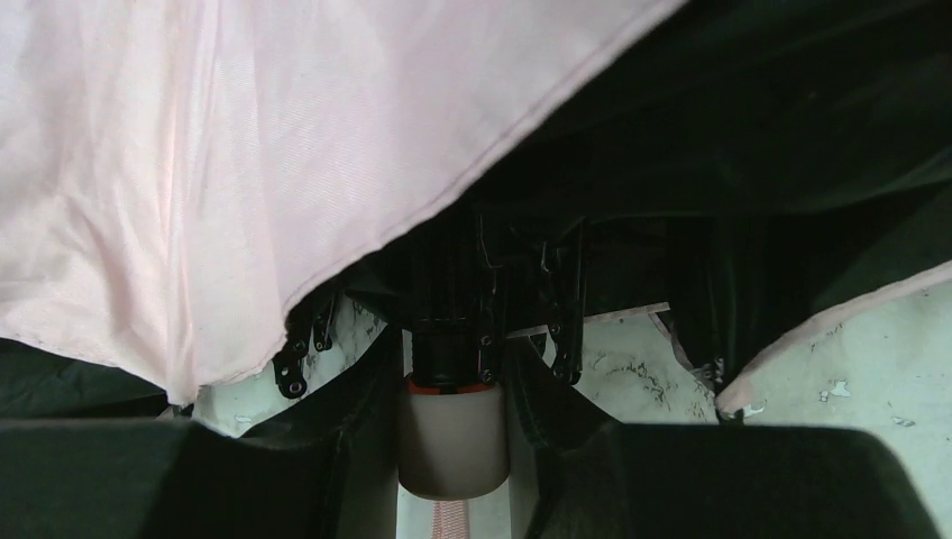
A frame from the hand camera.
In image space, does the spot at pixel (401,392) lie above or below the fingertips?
Below
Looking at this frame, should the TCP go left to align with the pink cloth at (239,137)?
Yes
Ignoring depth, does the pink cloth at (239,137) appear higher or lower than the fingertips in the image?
Higher
